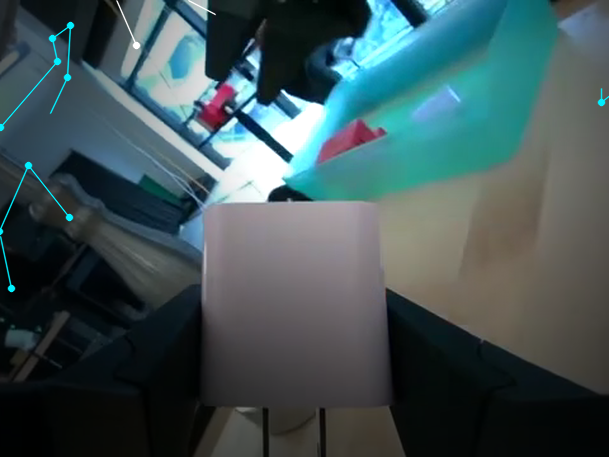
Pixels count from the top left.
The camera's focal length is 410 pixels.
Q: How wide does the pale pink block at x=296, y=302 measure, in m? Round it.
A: Approximately 0.04 m.
